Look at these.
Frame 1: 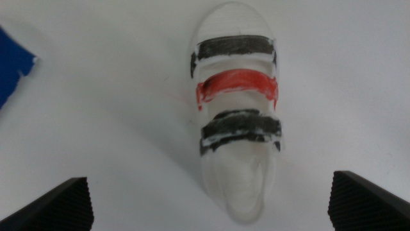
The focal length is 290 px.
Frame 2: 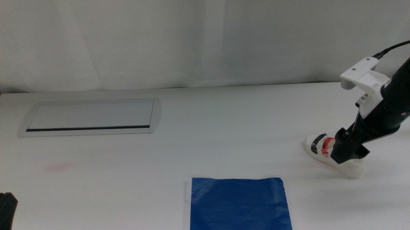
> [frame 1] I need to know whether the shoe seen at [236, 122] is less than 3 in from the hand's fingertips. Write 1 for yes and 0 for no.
1
